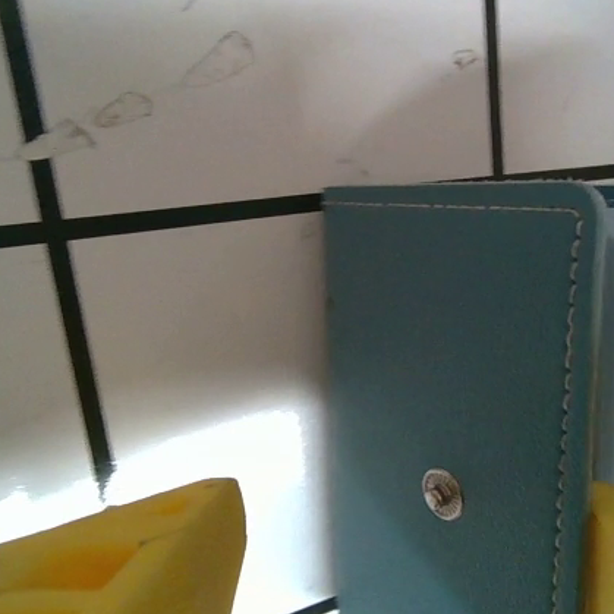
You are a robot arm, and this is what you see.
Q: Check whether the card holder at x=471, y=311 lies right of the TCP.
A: yes
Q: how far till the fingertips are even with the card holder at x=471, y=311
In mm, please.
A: 11 mm
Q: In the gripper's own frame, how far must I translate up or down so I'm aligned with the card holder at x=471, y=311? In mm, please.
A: up by 30 mm
